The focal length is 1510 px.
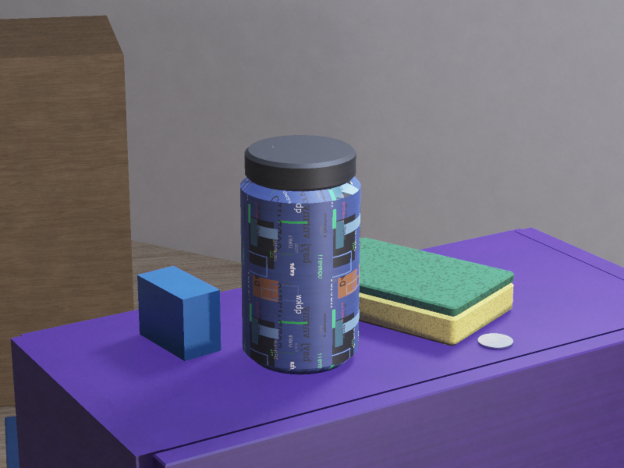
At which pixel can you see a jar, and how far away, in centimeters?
(300, 253), 78.8 centimeters

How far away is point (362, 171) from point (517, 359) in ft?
11.01

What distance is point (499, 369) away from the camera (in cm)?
82.4

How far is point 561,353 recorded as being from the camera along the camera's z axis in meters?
0.84

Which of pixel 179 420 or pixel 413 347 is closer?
pixel 179 420

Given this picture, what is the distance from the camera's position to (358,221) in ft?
2.65

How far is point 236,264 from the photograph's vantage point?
4.47 metres

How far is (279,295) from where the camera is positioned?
2.616ft

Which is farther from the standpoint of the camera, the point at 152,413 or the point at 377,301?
the point at 377,301

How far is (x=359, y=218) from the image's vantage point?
2.651 feet

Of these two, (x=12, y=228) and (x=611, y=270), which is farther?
(x=12, y=228)

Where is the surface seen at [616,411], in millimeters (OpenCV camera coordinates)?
(177, 103, 875)

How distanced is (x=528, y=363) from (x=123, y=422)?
227 millimetres

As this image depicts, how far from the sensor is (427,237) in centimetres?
414.1

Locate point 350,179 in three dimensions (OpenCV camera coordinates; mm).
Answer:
(20, -29, 794)

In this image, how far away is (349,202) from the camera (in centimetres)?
79.2

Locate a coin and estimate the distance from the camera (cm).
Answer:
(495, 342), 85.5 cm

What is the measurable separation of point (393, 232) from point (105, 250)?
100.1cm

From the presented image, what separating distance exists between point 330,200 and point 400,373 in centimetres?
10.7
